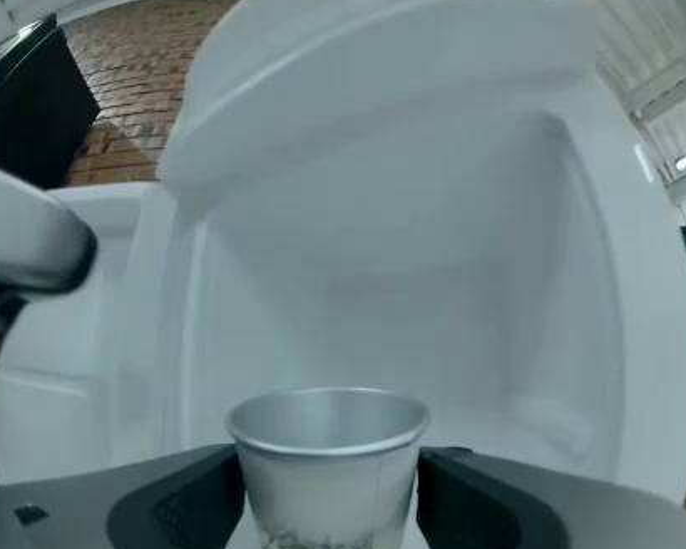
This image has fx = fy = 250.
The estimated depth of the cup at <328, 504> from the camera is 4.8cm.
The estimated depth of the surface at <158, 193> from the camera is 17.4cm.
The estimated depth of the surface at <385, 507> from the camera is 5.3cm.
